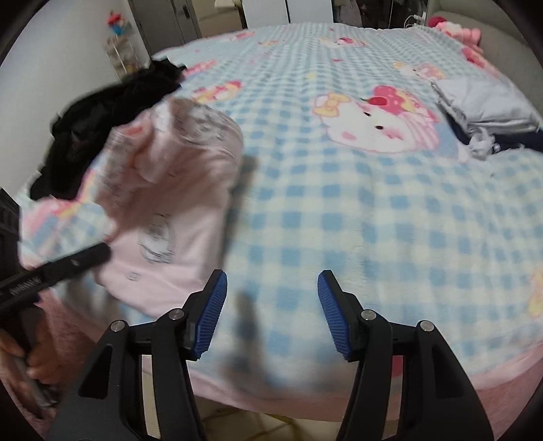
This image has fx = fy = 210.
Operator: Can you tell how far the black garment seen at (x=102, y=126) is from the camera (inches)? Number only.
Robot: 11.9
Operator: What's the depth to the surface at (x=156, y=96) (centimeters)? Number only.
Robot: 37.1
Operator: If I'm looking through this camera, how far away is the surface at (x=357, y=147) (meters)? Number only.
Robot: 0.188
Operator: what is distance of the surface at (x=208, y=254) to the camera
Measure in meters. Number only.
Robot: 0.145
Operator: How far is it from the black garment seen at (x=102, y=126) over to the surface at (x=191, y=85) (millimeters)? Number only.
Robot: 235
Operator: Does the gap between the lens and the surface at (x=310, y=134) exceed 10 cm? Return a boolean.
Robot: true
